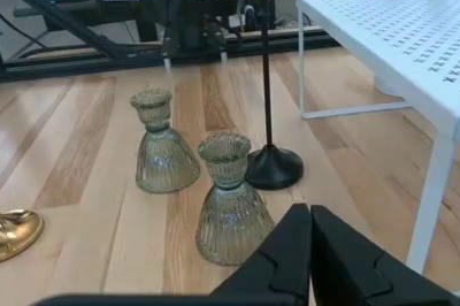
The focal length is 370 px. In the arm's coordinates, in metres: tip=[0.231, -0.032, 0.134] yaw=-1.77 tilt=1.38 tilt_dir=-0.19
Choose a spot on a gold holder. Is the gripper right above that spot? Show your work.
Gold holder: pixel (6, 232)
Going straight down, the gripper lands: below the picture
Error right in the picture ~ -0.250 m
Error up in the picture ~ 0.156 m
Picture right, in the arm's axes = (cos(yaw), sin(yaw)) = (cos(-1.77), sin(-1.77)) = (-0.198, -0.980)
Picture up, in the arm's axes = (-sin(yaw), cos(yaw)) = (0.980, -0.198)
Move = error right * picture right + error up * picture up = -0.250 * (-0.198, -0.980) + 0.156 * (0.980, -0.198) = (0.202, 0.214) m
Goal = tip + move = (0.231, -0.032) + (0.202, 0.214) = (0.433, 0.182) m
Distance to move = sqrt(0.202**2 + 0.214**2) = 0.294 m
Lined up (within 0.02 m)? 0.294 >= 0.02, so no
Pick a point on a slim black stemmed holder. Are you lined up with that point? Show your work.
Slim black stemmed holder: pixel (275, 171)
Going straight down, the gripper lands: below the picture
Error right in the picture ~ -0.014 m
Error up in the picture ~ 0.233 m
Picture right, in the arm's axes = (cos(yaw), sin(yaw)) = (cos(-1.77), sin(-1.77)) = (-0.198, -0.980)
Picture up, in the arm's axes = (-sin(yaw), cos(yaw)) = (0.980, -0.198)
Move = error right * picture right + error up * picture up = -0.014 * (-0.198, -0.980) + 0.233 * (0.980, -0.198) = (0.231, -0.032) m
Goal = tip + move = (0.231, -0.032) + (0.231, -0.032) = (0.462, -0.064) m
Distance to move = sqrt(0.231**2 + (-0.032)**2) = 0.233 m
Lined up (within 0.02 m)? 0.233 >= 0.02, so no
